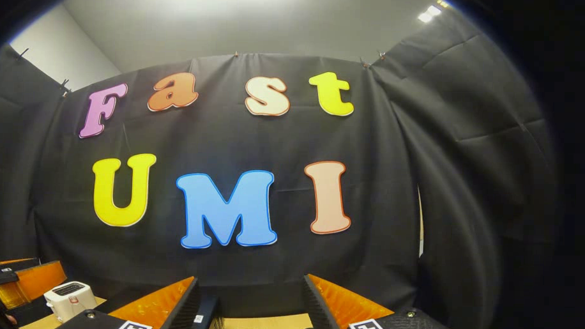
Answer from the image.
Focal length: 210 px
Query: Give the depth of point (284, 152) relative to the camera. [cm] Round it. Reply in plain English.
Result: 75 cm from the camera.
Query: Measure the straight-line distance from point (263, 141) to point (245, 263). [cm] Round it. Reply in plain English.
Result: I'd say 50 cm.
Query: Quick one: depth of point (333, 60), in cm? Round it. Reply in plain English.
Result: It's roughly 100 cm from the lens.
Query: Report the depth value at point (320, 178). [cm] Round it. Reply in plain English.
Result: It's 76 cm away.
